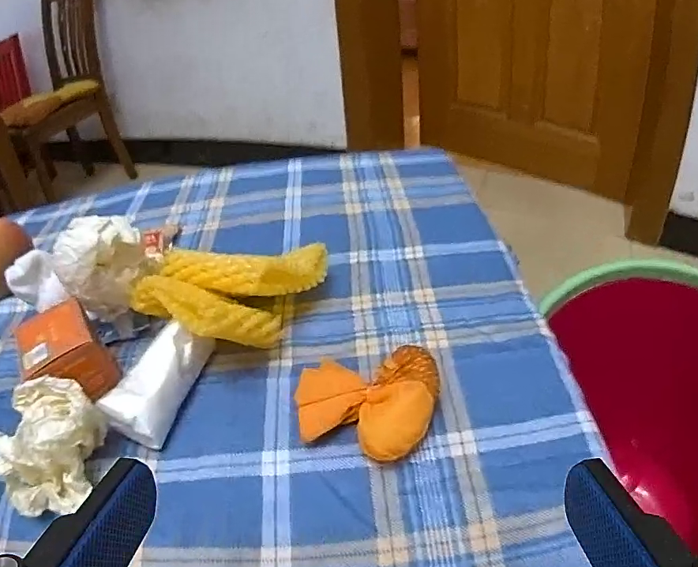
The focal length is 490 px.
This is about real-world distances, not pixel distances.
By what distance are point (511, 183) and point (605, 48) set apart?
0.557 m

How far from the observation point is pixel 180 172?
6.037 feet

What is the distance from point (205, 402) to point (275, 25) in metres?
1.405

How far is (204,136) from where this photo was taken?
5.688 ft

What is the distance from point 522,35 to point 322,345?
1.442 metres

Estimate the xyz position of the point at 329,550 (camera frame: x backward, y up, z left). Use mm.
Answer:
(-174, -106, 8)

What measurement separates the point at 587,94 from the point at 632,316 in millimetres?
1243

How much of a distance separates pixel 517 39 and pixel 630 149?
489mm

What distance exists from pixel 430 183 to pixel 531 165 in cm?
129.4

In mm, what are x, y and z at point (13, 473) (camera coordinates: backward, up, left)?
(-174, -84, 156)

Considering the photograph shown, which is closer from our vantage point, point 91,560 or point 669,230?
point 91,560

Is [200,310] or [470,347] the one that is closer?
[200,310]

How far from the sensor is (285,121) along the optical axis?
1558 mm

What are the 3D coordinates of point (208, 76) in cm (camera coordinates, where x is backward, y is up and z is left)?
(-155.7, 73.1, 49.1)

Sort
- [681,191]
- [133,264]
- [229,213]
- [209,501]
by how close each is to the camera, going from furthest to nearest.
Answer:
[681,191] > [229,213] > [133,264] > [209,501]

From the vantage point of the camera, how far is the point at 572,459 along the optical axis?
7.63 inches

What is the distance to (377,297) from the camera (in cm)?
29.4

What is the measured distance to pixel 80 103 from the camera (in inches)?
59.89

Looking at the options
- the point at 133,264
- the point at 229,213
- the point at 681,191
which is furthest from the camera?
the point at 681,191

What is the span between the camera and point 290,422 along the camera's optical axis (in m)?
0.226

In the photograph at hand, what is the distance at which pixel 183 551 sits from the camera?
6.90 inches

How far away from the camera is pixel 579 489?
0.309 feet
